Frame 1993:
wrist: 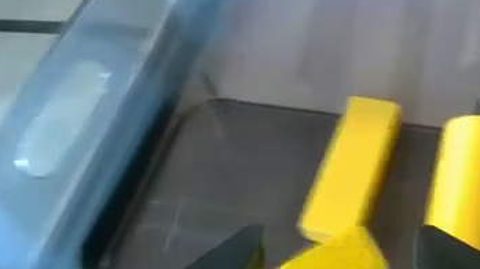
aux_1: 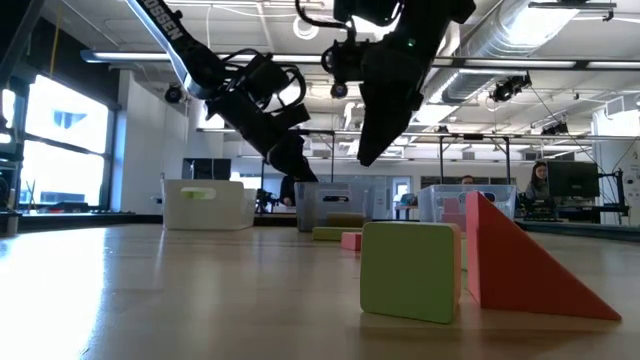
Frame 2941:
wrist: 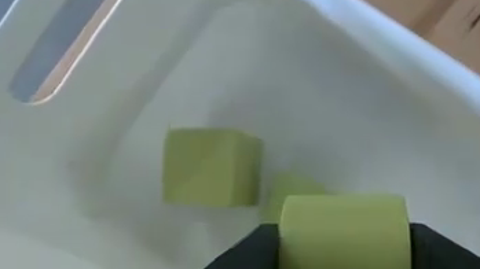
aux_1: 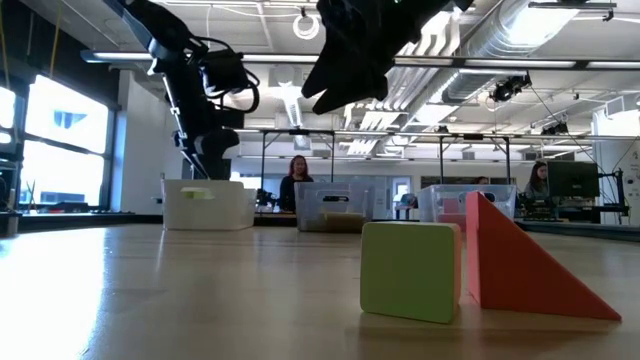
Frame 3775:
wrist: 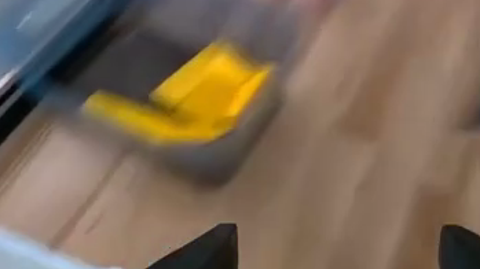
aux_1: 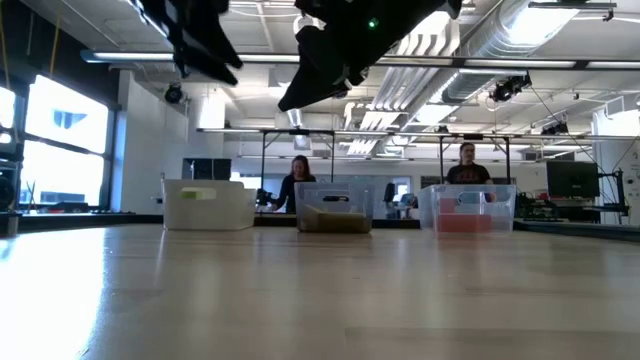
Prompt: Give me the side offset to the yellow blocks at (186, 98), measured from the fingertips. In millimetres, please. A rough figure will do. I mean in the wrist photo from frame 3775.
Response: left by 106

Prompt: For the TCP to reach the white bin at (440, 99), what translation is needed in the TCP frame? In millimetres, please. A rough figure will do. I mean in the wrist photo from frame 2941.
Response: right by 42, up by 22, forward by 74

